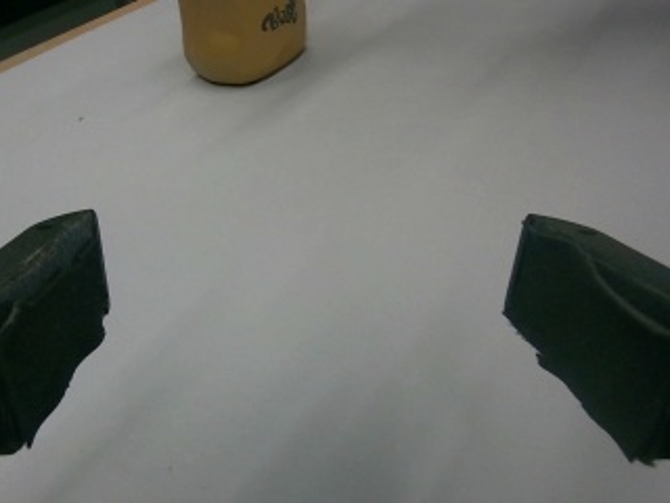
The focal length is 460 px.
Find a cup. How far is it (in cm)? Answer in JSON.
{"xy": [241, 36], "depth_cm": 26.6}
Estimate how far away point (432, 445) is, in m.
0.12
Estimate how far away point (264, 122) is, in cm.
25.7
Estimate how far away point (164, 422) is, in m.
0.14
